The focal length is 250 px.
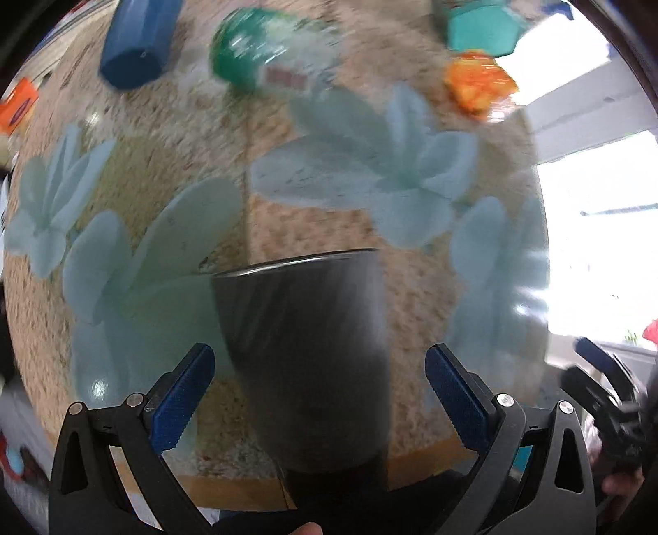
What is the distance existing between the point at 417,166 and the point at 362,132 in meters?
0.048

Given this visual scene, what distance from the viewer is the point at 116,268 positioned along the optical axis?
0.132 metres

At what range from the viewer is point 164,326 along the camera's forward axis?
14.1 centimetres

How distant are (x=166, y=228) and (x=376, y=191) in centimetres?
14.2

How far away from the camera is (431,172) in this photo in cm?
17.1

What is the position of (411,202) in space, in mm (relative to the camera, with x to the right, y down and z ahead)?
(63, -50, 168)

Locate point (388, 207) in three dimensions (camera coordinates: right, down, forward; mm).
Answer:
(44, -45, 165)

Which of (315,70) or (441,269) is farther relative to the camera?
(441,269)

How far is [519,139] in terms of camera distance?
194 mm

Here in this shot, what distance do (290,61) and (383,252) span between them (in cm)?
13.4

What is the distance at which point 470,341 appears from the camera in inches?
7.22

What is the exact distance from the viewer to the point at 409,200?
0.168 m

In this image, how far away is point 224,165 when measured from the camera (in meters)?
0.144

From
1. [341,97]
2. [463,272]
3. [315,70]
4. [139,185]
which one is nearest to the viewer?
[315,70]

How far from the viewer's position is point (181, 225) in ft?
0.462

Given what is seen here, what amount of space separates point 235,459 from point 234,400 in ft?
0.198

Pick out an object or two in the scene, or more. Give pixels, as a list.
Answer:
- dark grey cup [309, 362]

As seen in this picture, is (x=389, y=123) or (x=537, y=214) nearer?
(x=389, y=123)
